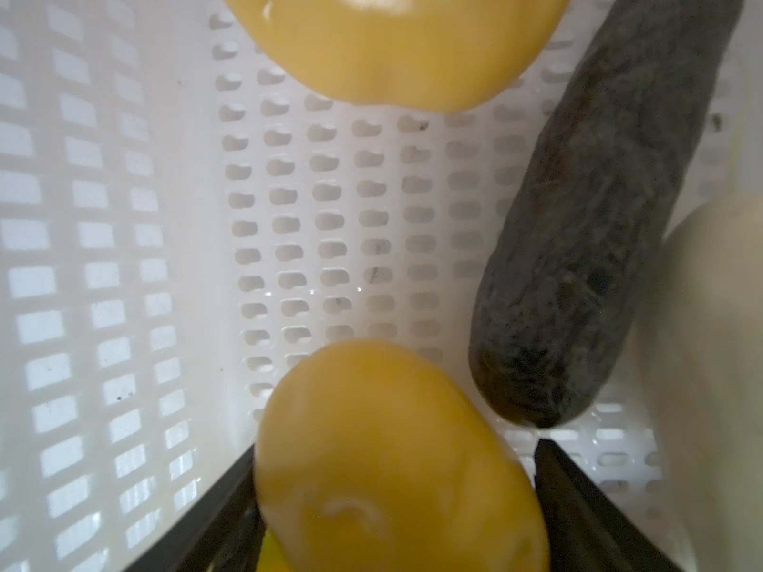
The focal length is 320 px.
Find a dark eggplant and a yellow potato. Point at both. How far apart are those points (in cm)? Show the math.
Dark eggplant: pixel (593, 222), depth ~ 7.3 cm
Yellow potato: pixel (395, 489), depth ~ 6.5 cm
Difference across the image ~ 6.9 cm
Depth difference = 7.3 - 6.5 = 0.8 cm
Total distance = sqrt(difference across the image**2 + depth difference**2) = sqrt(6.9**2 + 0.8**2) = 6.9 cm
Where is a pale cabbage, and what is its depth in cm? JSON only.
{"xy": [750, 370], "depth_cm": 7.0}
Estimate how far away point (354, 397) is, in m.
0.07
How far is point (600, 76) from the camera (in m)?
0.07
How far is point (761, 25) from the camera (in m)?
0.10
